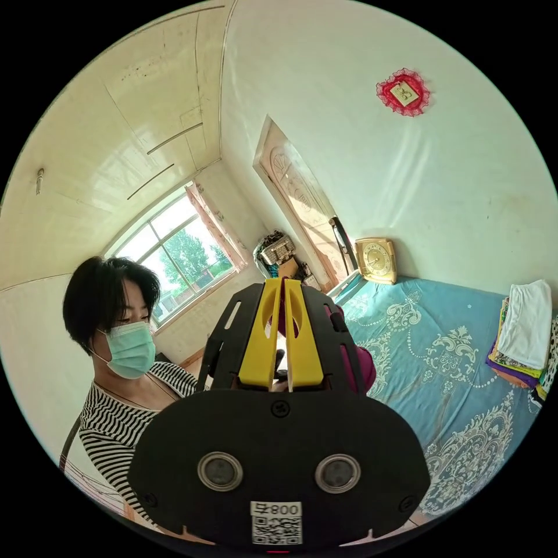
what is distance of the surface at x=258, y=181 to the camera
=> It's roughly 191.8 cm from the lens.
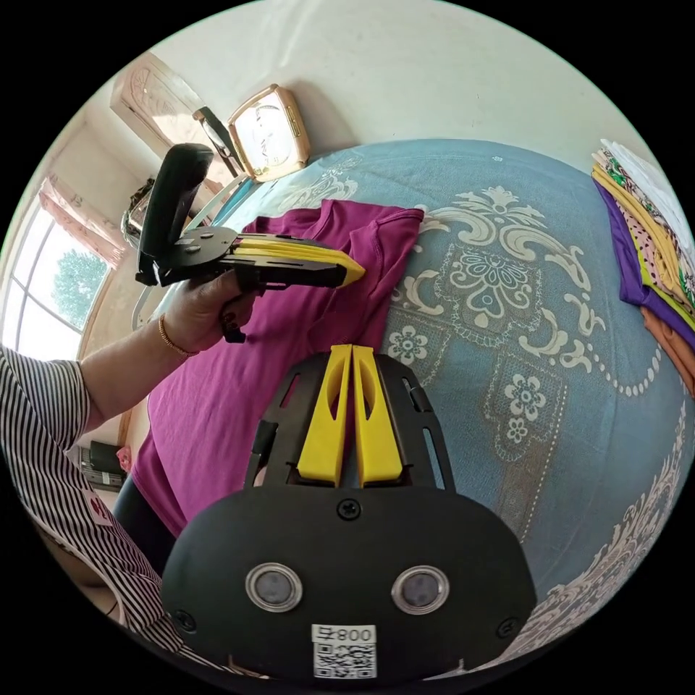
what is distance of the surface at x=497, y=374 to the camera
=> It's roughly 12.2 cm from the lens.
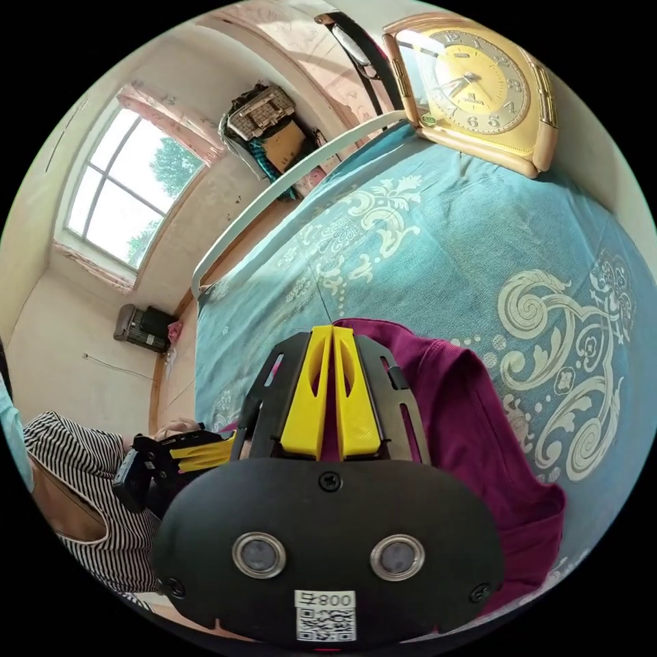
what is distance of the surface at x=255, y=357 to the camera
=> It's roughly 31.5 cm from the lens.
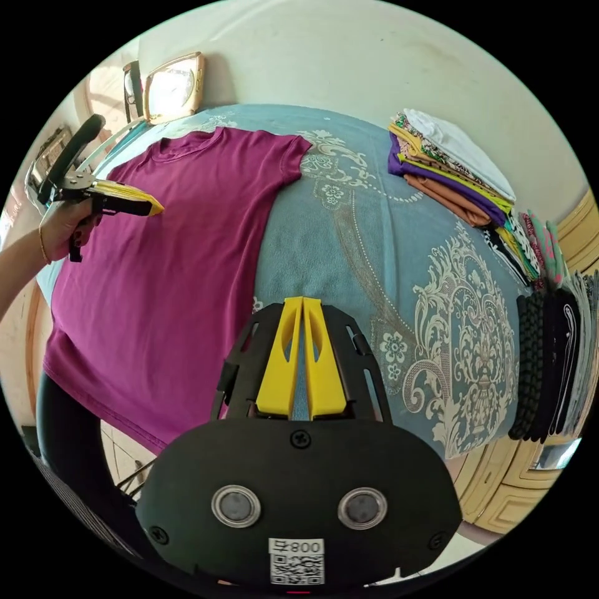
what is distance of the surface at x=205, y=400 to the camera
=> It's roughly 13.5 cm from the lens.
